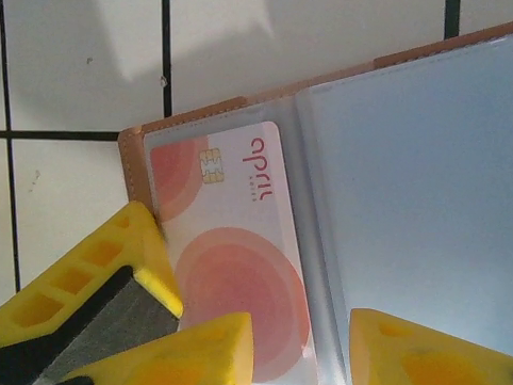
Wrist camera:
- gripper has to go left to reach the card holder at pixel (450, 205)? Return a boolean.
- false
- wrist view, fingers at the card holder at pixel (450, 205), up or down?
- up
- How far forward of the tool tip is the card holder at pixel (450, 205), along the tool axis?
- 1.1 inches
